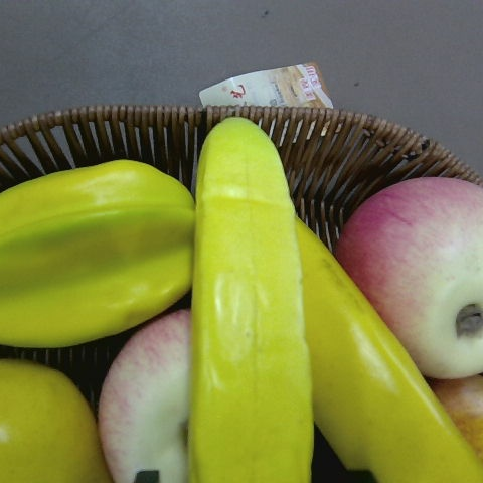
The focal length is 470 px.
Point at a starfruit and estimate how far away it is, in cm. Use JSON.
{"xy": [78, 254], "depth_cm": 17.0}
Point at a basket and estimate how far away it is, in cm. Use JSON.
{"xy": [340, 155], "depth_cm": 22.8}
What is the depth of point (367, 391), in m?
0.149
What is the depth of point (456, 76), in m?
0.275
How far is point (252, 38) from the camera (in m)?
0.259
